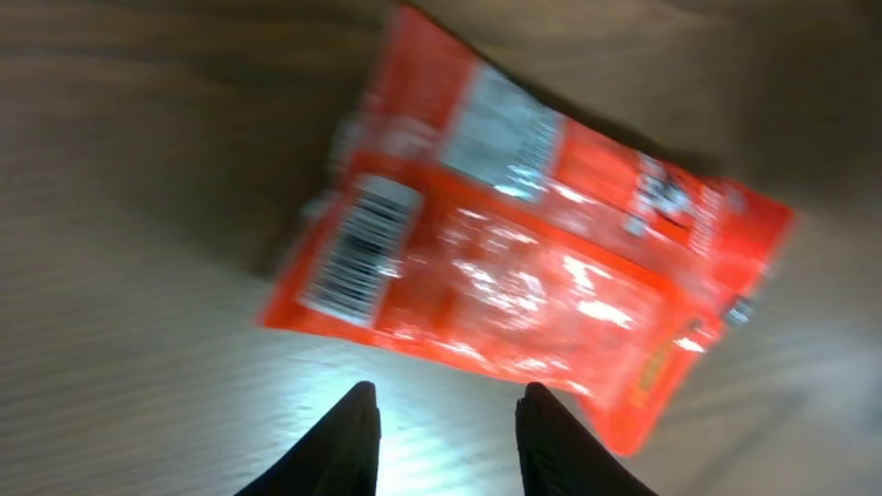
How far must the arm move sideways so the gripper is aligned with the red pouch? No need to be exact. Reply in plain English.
2 cm to the right, roughly.
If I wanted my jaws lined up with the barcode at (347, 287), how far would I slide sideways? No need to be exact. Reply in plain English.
3 cm to the left, roughly.
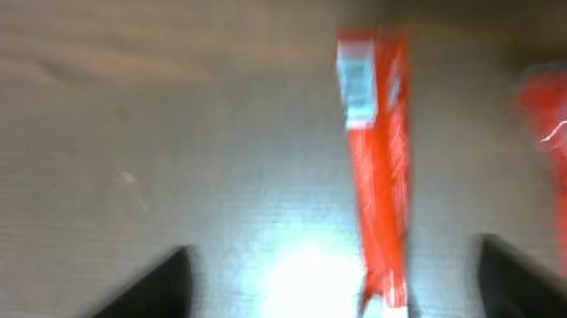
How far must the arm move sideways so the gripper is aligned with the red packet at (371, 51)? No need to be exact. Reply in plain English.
2 cm to the right, roughly.
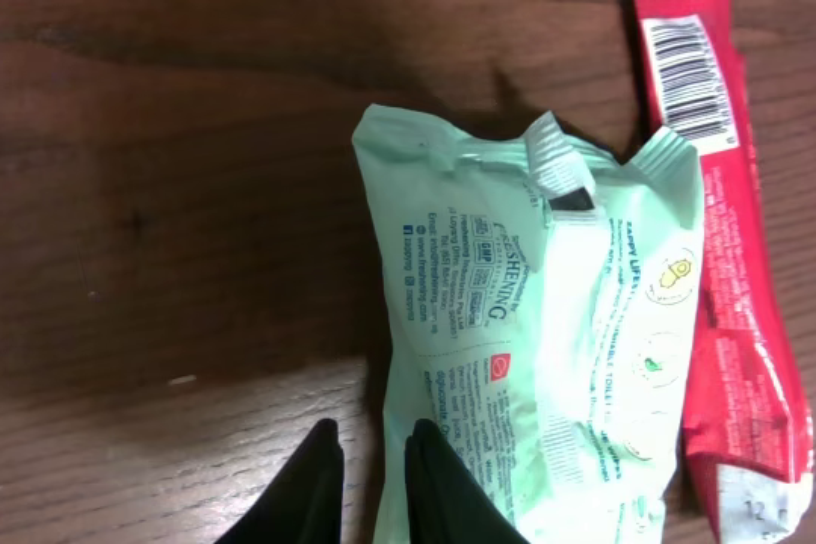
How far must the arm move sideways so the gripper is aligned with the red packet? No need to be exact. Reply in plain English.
10 cm to the right, roughly.
